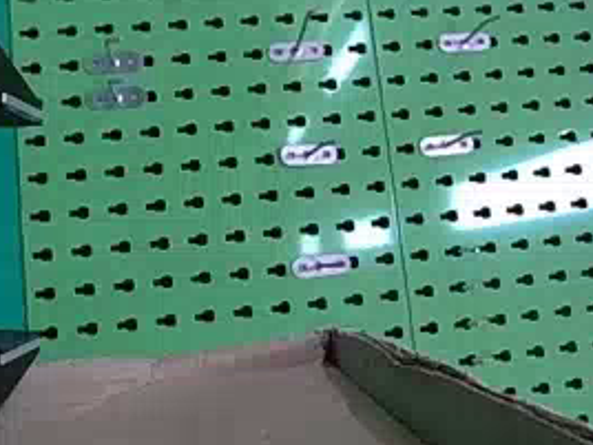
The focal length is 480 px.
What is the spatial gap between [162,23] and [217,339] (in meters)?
0.46

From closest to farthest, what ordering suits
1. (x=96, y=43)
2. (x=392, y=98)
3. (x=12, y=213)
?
(x=12, y=213)
(x=96, y=43)
(x=392, y=98)

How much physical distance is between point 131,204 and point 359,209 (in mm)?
322

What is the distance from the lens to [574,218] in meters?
0.77

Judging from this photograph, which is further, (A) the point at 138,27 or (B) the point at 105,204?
(A) the point at 138,27

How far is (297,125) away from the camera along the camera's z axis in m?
0.71

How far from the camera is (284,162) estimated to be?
2.254ft

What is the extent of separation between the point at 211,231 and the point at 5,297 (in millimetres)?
287

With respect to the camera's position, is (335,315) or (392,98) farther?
(392,98)

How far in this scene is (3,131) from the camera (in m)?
0.61

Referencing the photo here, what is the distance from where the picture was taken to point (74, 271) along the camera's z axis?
24.09 inches

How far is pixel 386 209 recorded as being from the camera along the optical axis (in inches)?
27.98

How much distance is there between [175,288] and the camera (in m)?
0.64

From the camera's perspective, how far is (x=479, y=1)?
0.78 meters

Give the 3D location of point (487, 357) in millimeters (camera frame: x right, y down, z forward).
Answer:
(273, 195, 718)

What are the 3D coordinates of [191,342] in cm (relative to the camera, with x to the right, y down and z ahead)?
(-14.3, 16.3, 63.5)

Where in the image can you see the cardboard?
[195, 430]

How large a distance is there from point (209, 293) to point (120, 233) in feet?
0.48
